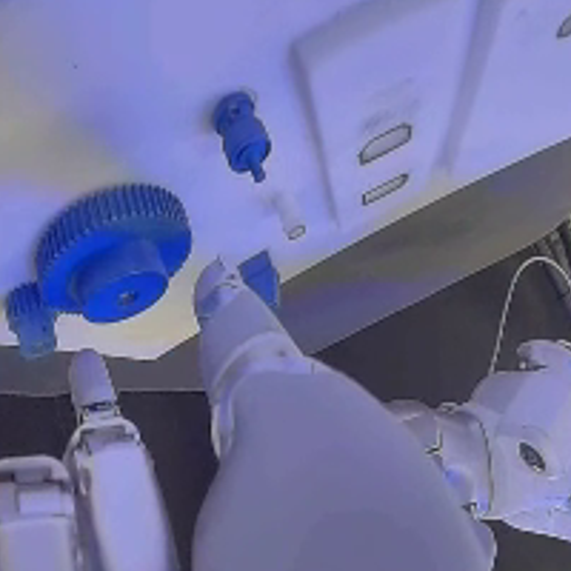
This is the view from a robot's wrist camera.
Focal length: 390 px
Input: How far is it from the surface at <115, 124> over to the surface at <107, 284> in centimetres? A rough figure will do. Number only.
Output: 5
Input: How far is it from the surface at <204, 249> over to the gear at <112, 261> in centimetres? A rough figure will do. Number only.
Output: 7
Input: How far is it from the surface at <252, 15> over to the surface at <15, 181> in centimetres? A rough figure will do. Number only.
Output: 7
Input: How far is it from the surface at <224, 52> over to the surface at <49, 195> in centimetres? A rough figure will do. Number only.
Output: 6
Input: From where this photo was taken, how far away is the surface at <15, 181> in centimetres? A rough figure will do. Number only.
Output: 9
